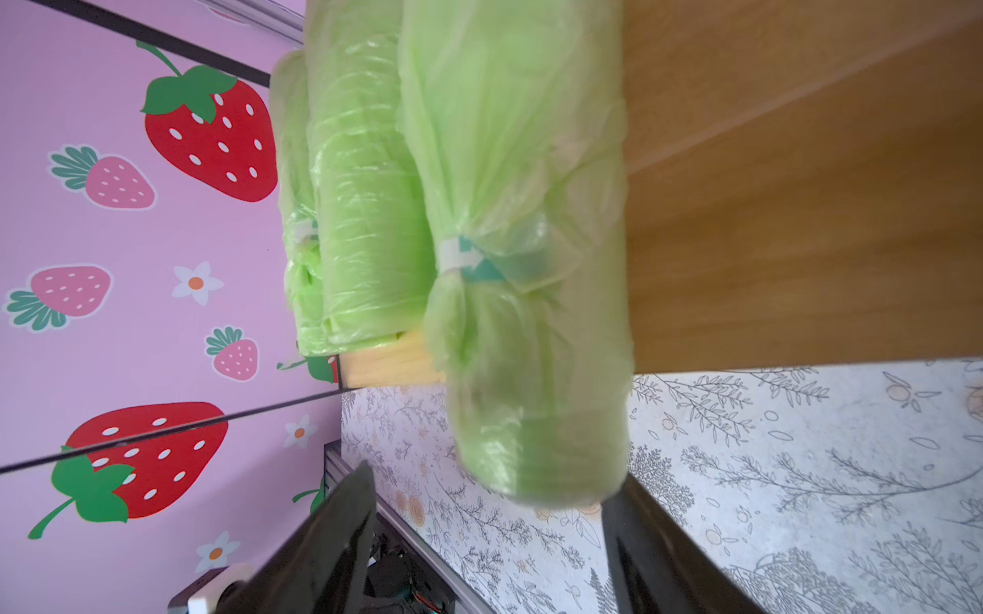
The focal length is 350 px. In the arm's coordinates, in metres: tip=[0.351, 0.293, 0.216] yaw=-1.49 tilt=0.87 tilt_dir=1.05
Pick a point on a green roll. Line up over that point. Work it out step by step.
Green roll: pixel (374, 231)
Spot straight below the gripper: (692, 375)
Error right in the image ≈ -0.038 m
Error up in the image ≈ 0.071 m
Image right, in the arm's axes = (cos(yaw), sin(yaw)) = (cos(-1.49), sin(-1.49)) = (0.081, -0.997)
Image up, in the arm's axes = (-sin(yaw), cos(yaw)) = (0.997, 0.081)
Move = error right × image right + error up × image up = -0.038 × (0.081, -0.997) + 0.071 × (0.997, 0.081) = (0.068, 0.044) m
Goal = tip + move = (0.351, 0.293) + (0.068, 0.044) = (0.419, 0.337) m
Distance to move = √(0.068² + 0.044²) = 0.081 m
Lined up already (within 0.02 m)? 0.081 ≥ 0.02, so no
